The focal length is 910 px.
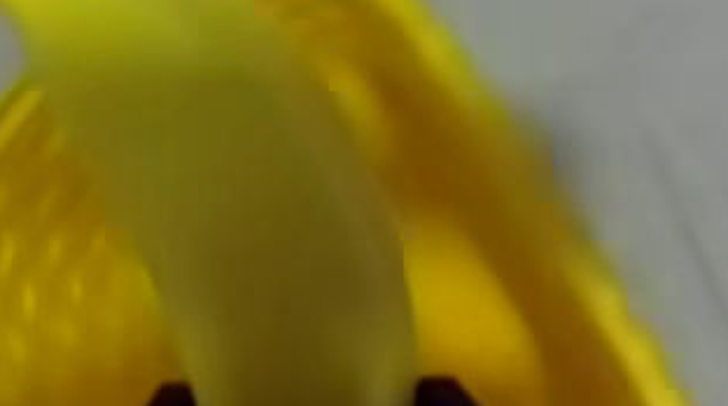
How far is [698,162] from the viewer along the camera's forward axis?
303mm

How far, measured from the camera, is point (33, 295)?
0.957 feet

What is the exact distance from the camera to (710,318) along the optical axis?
30.0cm

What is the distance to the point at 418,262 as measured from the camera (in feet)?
1.036

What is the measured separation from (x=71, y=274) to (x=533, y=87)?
17.7cm

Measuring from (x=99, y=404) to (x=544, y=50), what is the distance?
202 millimetres

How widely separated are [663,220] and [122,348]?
0.198 metres

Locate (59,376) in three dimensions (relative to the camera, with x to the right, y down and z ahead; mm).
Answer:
(-103, 59, 292)

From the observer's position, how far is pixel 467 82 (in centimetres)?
20.5

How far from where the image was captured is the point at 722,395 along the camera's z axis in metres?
0.298

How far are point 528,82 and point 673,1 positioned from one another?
0.062 metres

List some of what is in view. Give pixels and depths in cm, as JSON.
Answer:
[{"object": "yellow basket", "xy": [33, 318], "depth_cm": 29.1}]

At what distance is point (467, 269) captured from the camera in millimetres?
312

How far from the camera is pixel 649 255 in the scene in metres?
0.307

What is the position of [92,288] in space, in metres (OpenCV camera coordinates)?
(-0.097, 0.030, 0.312)
